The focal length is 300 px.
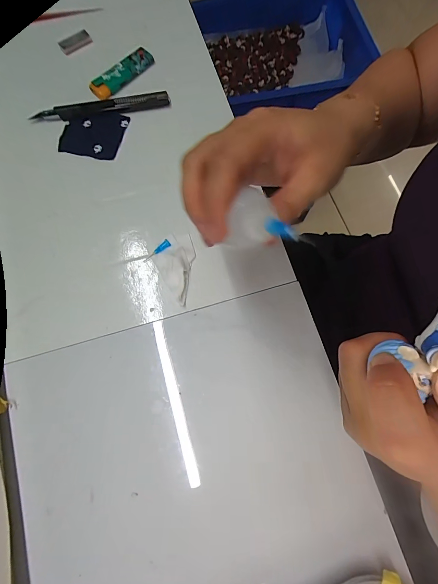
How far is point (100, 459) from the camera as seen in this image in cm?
25.2

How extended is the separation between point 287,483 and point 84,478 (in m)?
0.168

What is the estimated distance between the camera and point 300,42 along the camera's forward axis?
90.5 centimetres

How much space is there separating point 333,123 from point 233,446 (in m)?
0.257

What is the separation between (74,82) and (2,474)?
440mm

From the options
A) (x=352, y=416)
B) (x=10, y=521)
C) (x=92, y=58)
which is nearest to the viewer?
(x=352, y=416)

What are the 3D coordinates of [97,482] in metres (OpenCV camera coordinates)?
(-0.100, 0.157, 0.245)

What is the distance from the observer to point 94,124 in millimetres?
318

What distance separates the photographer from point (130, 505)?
0.786ft

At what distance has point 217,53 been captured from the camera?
2.868 ft

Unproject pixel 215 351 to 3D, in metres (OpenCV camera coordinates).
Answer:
(-0.003, 0.053, 0.264)

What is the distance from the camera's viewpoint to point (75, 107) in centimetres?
31.4

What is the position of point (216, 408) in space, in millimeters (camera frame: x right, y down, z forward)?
(-2, 104, 264)

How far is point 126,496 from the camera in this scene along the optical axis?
243mm

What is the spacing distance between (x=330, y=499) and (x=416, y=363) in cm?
18.2

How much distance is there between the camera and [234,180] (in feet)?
0.487

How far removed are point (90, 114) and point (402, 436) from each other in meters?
0.378

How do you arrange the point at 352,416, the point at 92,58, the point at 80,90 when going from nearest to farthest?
the point at 352,416 → the point at 92,58 → the point at 80,90

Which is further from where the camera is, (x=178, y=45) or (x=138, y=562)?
(x=178, y=45)

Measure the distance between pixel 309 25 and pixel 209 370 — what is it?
1.129 m

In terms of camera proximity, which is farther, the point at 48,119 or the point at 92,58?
the point at 92,58

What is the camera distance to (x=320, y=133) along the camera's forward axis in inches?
6.64

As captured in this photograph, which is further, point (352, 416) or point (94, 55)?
point (94, 55)
